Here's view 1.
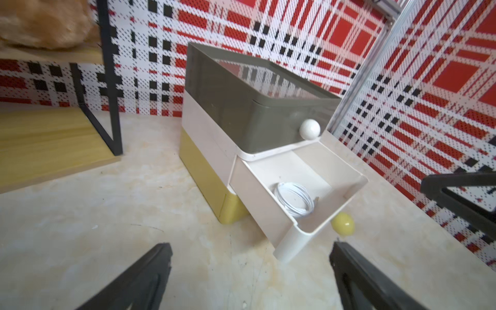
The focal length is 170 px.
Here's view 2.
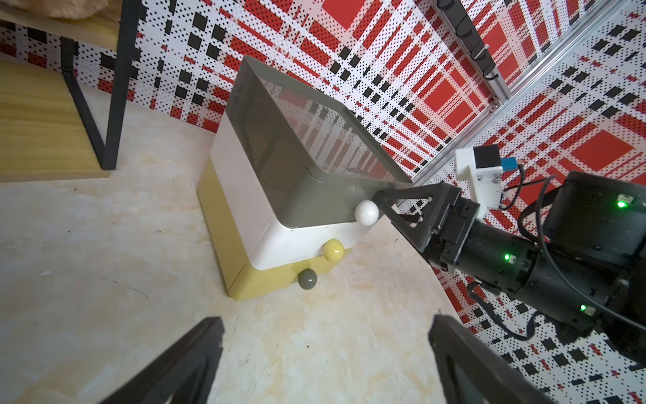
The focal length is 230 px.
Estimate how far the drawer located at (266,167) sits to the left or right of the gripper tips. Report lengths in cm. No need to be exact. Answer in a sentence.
To be in line with the drawer located at (266,167), the fingertips should slide 6 cm left.
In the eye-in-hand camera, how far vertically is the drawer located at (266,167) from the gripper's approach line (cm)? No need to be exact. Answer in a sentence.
In the gripper frame, the vertical correction needed to align with the drawer located at (266,167) is 1 cm up.
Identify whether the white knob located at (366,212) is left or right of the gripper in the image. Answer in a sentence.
Relative to my fingers, the white knob located at (366,212) is on my right.
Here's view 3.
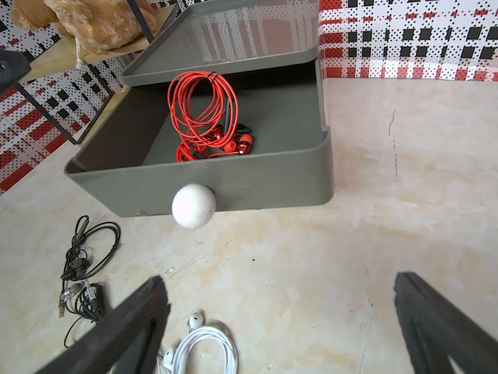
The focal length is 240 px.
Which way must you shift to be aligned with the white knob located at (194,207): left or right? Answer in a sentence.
In this image, the white knob located at (194,207) sits on the gripper's left.
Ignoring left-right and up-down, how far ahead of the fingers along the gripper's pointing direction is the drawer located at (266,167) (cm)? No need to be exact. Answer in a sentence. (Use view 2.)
The drawer located at (266,167) lies ahead of the gripper tips, along the gripper axis, by 16 cm.
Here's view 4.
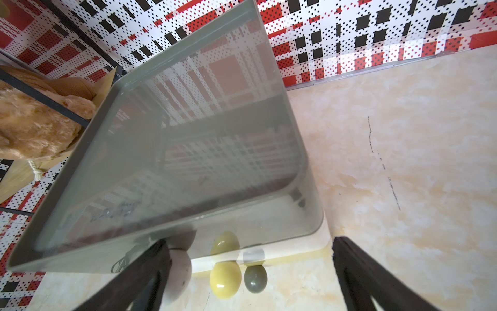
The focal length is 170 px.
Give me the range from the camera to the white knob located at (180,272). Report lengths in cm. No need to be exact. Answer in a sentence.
The estimated depth of the white knob located at (180,272) from the camera is 9 cm.
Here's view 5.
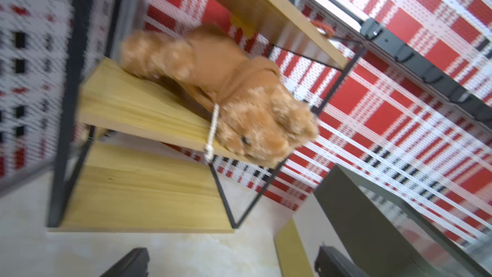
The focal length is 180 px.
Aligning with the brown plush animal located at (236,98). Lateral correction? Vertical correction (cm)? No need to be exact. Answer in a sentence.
Aligning the claw with the brown plush animal located at (236,98) in the gripper's own frame takes 1 cm right and 4 cm up.
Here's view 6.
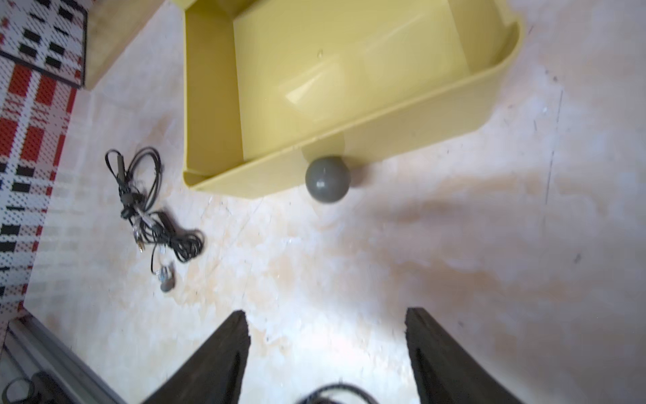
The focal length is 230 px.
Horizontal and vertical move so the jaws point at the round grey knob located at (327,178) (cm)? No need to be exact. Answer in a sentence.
Getting the TCP in line with the round grey knob located at (327,178) takes 0 cm right and 4 cm up.
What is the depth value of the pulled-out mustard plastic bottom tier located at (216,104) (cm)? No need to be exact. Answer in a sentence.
In camera coordinates, the pulled-out mustard plastic bottom tier located at (216,104) has a depth of 20 cm.
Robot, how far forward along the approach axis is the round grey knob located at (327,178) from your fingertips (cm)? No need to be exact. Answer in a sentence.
The round grey knob located at (327,178) lies ahead of the gripper tips, along the gripper axis, by 6 cm.
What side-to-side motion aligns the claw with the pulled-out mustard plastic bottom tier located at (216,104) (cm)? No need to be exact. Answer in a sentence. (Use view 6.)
Laterally, the pulled-out mustard plastic bottom tier located at (216,104) lies away from the gripper tips by 10 cm left.
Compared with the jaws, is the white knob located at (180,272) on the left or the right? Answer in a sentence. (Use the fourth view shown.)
To center on the white knob located at (180,272), the arm must translate left.
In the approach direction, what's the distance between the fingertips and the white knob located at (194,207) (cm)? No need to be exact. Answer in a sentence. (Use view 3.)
Along the tool axis, the white knob located at (194,207) sits beyond the tool tip by 7 cm.
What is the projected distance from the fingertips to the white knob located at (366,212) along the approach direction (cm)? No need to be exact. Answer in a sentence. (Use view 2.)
Measured along the approach axis, the fingertips are short of the white knob located at (366,212) by 16 cm.
